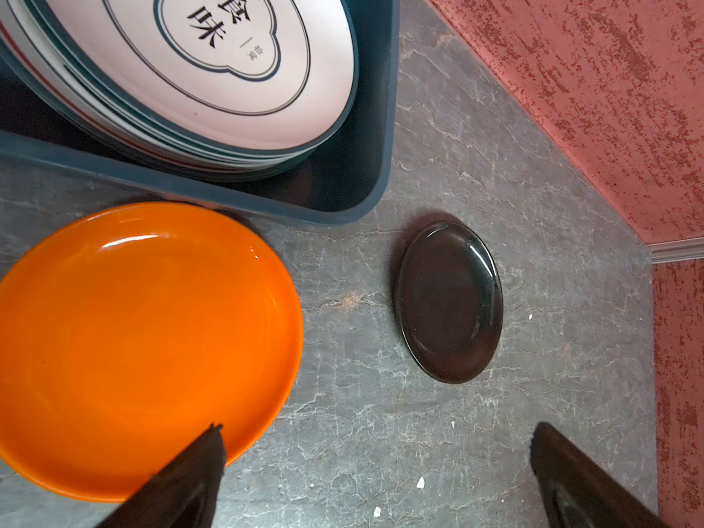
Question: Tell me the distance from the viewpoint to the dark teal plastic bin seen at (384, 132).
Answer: 21.2 centimetres

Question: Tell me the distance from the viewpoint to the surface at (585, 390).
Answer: 44.3 centimetres

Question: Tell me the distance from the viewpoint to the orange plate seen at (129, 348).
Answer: 18.5 centimetres

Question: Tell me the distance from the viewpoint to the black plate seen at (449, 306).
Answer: 31.1 centimetres

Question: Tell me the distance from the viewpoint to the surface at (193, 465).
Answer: 8.3 centimetres

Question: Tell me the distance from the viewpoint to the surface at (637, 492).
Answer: 48.8 centimetres

